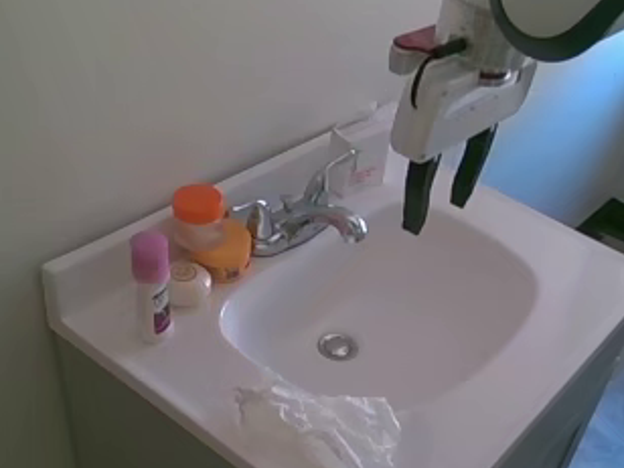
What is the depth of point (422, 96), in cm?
66.7
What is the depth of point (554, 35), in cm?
55.3
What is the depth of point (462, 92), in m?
0.69
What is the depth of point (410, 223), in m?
0.80
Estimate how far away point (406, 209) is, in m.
0.79
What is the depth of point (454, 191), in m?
0.85
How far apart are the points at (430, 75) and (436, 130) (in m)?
0.05
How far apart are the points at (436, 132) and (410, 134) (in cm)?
2.5
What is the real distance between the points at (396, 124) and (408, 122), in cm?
1.3
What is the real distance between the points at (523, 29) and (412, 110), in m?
0.14
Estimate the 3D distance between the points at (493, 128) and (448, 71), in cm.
14.8
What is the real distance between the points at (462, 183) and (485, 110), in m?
0.10
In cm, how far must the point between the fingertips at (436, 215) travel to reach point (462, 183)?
4.7
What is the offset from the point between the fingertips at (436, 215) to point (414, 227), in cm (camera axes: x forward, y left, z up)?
-3.7, 2.5, -1.8
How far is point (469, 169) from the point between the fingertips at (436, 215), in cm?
5.9
